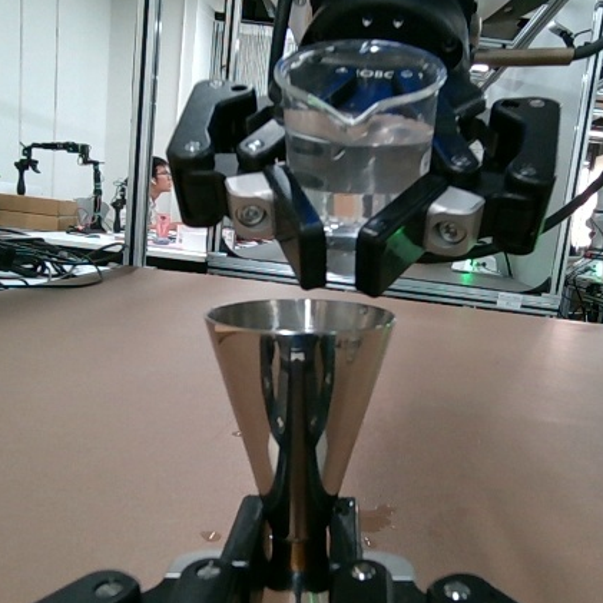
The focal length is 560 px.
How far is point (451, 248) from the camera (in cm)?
20.6
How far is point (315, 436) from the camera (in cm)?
12.1
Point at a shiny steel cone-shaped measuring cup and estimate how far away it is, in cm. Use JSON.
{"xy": [298, 360], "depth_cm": 11.4}
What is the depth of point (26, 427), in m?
0.372
